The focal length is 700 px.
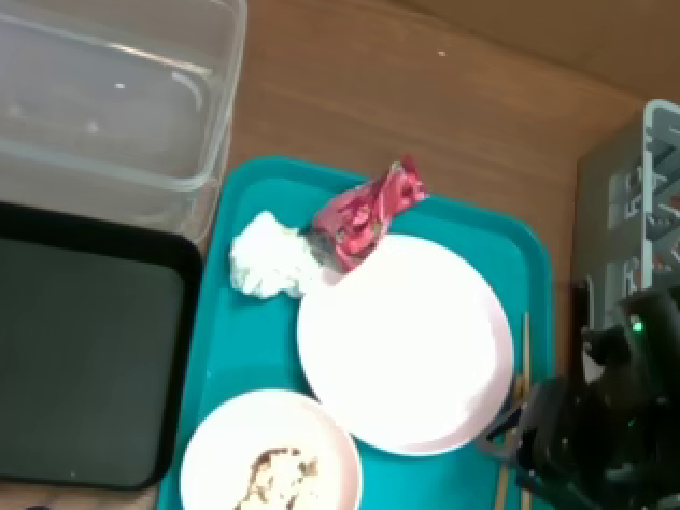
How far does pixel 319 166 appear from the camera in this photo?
0.613m

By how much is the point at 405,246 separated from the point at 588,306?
7.40 inches

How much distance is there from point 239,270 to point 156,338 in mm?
79

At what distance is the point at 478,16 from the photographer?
2.426 ft

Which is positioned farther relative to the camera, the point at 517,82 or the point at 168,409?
the point at 517,82

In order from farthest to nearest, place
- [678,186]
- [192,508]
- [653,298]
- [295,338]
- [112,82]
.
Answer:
[678,186], [112,82], [295,338], [192,508], [653,298]

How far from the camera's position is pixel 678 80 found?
0.768 m

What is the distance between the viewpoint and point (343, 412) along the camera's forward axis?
0.536 meters

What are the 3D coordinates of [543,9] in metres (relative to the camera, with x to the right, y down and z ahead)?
(0.211, -0.252, 0.719)

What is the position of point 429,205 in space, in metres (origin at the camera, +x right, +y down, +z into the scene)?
(0.082, -0.044, 0.634)

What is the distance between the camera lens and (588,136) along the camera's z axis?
745mm

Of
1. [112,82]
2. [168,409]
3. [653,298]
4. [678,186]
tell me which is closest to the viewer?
[653,298]

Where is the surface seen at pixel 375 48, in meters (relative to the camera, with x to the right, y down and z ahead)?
(0.037, -0.205, 0.709)

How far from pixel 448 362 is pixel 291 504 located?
182 millimetres

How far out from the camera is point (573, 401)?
43.8 centimetres

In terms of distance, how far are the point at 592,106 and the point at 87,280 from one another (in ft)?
1.817

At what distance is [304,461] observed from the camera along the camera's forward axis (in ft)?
1.609

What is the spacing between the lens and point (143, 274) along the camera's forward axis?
544mm

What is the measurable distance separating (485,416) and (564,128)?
1.123ft

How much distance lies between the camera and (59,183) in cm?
48.5

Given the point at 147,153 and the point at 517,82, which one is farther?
the point at 517,82

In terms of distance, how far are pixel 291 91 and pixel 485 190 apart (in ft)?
0.670

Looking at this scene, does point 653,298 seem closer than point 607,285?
Yes
